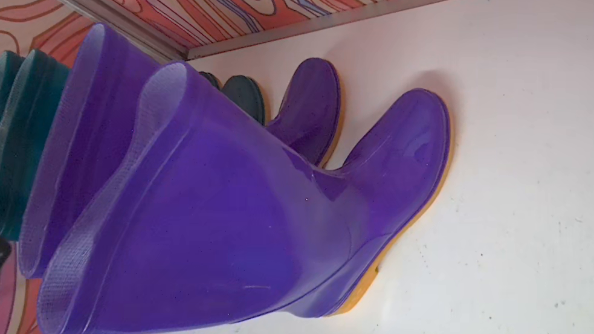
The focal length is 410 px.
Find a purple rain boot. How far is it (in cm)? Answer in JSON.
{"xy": [220, 232], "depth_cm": 26.6}
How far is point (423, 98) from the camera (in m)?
0.423
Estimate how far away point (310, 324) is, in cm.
45.0
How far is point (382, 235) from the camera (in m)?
0.406
